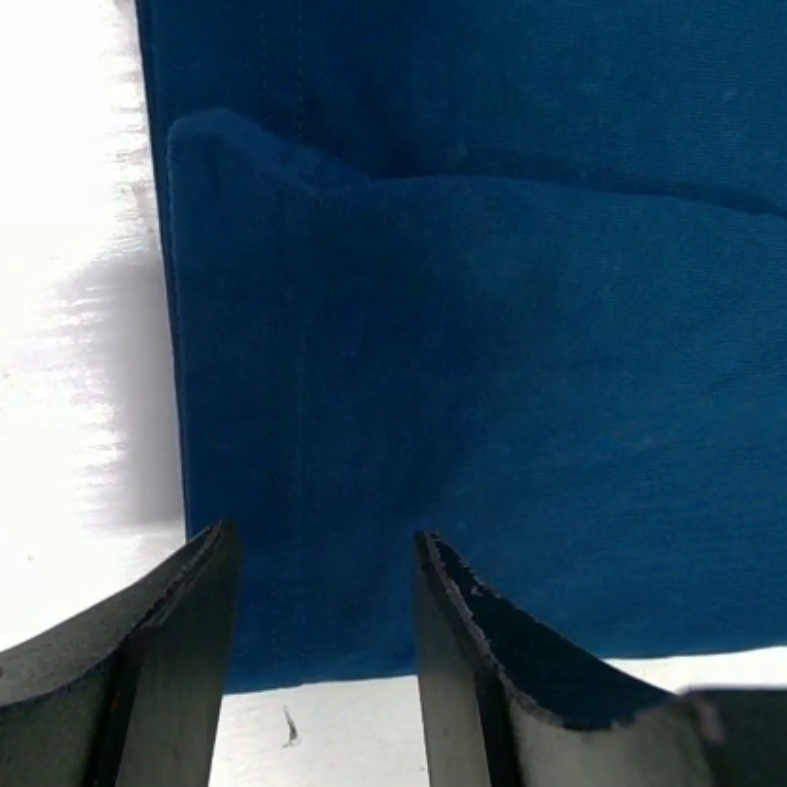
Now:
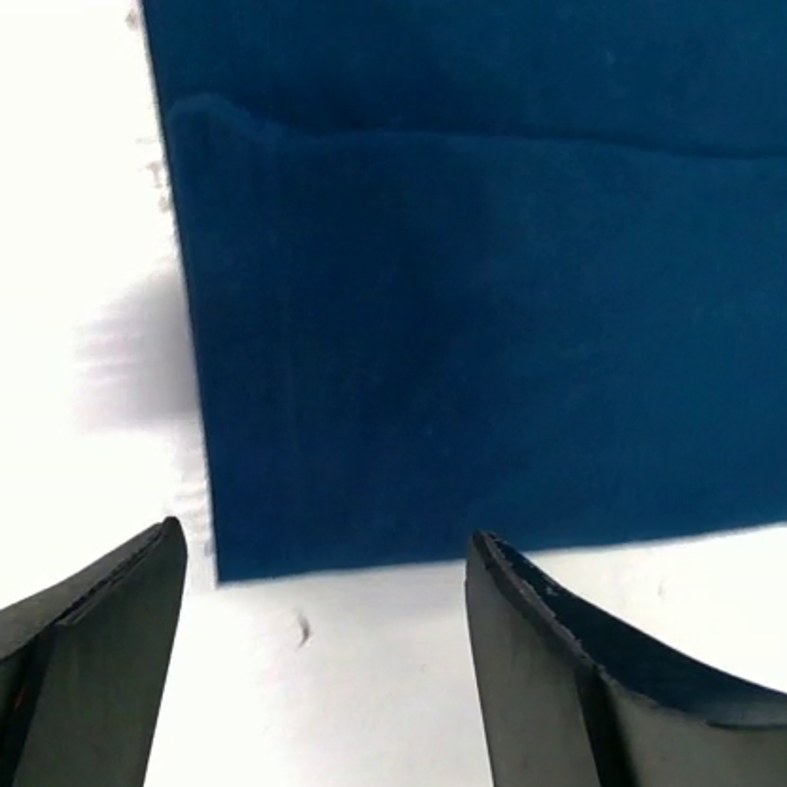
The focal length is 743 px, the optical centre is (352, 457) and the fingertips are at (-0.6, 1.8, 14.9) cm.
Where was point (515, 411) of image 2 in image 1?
[562, 507]
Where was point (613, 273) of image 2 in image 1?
[700, 357]
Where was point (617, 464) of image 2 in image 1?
[671, 569]
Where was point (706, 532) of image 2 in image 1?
[760, 646]
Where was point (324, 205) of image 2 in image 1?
[360, 258]
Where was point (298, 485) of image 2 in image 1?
[301, 586]
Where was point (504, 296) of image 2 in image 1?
[569, 377]
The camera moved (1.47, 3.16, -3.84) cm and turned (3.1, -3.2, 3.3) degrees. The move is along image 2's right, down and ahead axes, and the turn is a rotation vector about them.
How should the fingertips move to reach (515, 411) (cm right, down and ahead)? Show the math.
In image 1: (562, 507)
Lens distortion: small
Without the rotation = (562, 507) rotated by (-3.1, 3.2, -3.3) degrees = (612, 535)
Shift in y = 535 - 411 = 124 px
Pixels from centre = 535 - 457 = 78 px
Depth = (focal length × move down - pixels from centre × move ahead) / shift = (743 × 3.16 - 78 × (-3.84)) / 124 = (2347.88 - (-299.52)) / 124 = 2647.4 / 124 = 21.4 cm
Right of the camera = (x - centre x) × depth / focal length = (515 - 352) × 21.4 / 743 = 4.7 cm
Down from the camera = (y - centre y) × depth / focal length = (411 - 457) × 21.4 / 743 = -1.3 cm
From the fingertips = (right, down, depth) - fingertips = (4.7, -1.3, 21.4) - (-0.6, 1.8, 14.9) = (5.3, -3.1, 6.5) cm
Between the fingers? no
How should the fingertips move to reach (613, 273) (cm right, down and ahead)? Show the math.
In image 1: (700, 357)
Lens distortion: small
Without the rotation = (700, 357) rotated by (-3.1, 3.2, -3.3) degrees = (744, 374)
Shift in x = 744 - 613 = 131 px
Pixels from centre = 744 - 352 = 392 px
Depth = (focal length × move right - pixels from centre × move ahead) / shift = (743 × 1.47 - 392 × (-3.84)) / 131 = (1092.21 - (-1505.28)) / 131 = 2597.49 / 131 = 19.8 cm
Right of the camera = (x - centre x) × depth / focal length = (613 - 352) × 19.8 / 743 = 7.0 cm
Down from the camera = (y - centre y) × depth / focal length = (273 - 457) × 19.8 / 743 = -4.9 cm
From the fingertips = (right, down, depth) - fingertips = (7.0, -4.9, 19.8) - (-0.6, 1.8, 14.9) = (7.6, -6.7, 4.9) cm
Between the fingers? no
